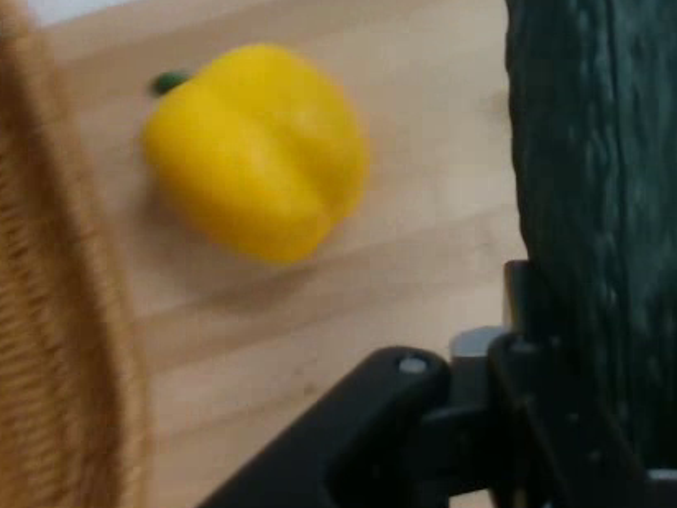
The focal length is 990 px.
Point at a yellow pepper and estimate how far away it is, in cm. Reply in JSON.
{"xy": [257, 171], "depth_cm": 35.3}
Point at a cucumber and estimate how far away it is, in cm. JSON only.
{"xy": [602, 73], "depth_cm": 15.4}
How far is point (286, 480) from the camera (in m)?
0.105
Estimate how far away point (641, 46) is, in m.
0.155
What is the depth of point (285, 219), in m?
0.359
